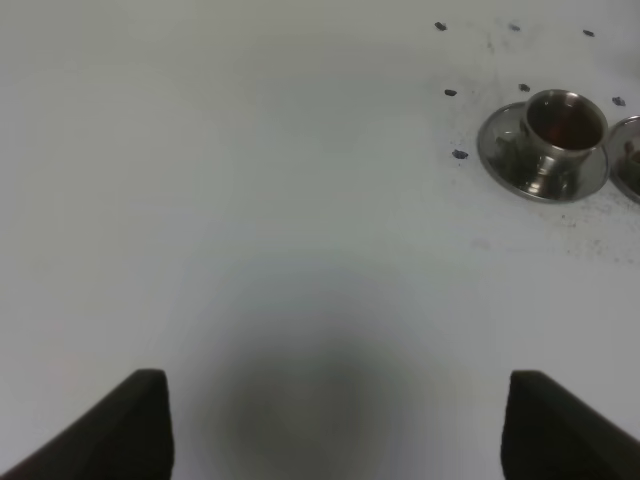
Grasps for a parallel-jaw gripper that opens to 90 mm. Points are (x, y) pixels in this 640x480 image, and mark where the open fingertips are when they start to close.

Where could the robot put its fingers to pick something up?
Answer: [[487, 151], [611, 151]]

